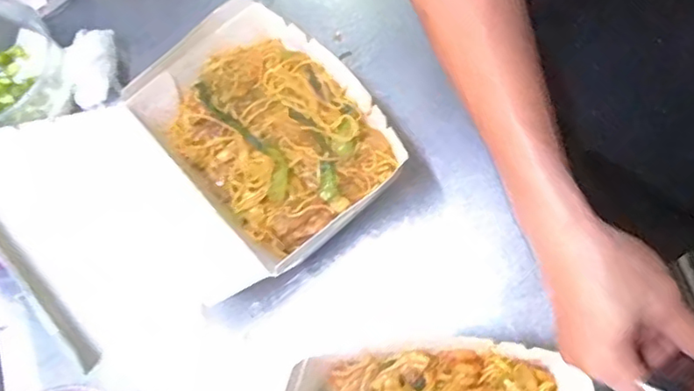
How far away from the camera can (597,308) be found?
305 mm

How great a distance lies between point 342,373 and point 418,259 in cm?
11.9

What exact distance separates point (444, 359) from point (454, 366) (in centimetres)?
1.1

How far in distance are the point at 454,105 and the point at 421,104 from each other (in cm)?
3.0

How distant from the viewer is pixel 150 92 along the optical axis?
497 mm

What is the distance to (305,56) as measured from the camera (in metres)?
0.496

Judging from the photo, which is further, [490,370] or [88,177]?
[88,177]

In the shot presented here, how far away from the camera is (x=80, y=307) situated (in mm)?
488

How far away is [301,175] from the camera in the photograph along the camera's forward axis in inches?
18.42

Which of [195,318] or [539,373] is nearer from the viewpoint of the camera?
[539,373]

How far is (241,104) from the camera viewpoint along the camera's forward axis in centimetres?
48.9

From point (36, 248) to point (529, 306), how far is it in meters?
0.372

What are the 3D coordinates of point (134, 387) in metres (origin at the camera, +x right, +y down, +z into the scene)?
(-0.158, 0.147, 0.497)

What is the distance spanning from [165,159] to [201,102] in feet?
0.197

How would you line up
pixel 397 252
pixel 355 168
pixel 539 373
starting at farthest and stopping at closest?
pixel 397 252 → pixel 355 168 → pixel 539 373

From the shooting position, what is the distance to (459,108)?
524mm

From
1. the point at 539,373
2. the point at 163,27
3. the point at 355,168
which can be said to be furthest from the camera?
the point at 163,27

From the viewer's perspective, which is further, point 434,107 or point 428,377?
point 434,107

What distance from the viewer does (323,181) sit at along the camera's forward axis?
45.9 centimetres

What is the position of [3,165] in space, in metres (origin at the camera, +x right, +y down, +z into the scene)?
(-0.224, -0.021, 0.442)

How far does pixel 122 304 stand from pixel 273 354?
0.125 meters

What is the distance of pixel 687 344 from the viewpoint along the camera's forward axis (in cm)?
30.2

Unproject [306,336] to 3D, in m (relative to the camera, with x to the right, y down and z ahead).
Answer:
(-0.031, 0.121, 0.528)
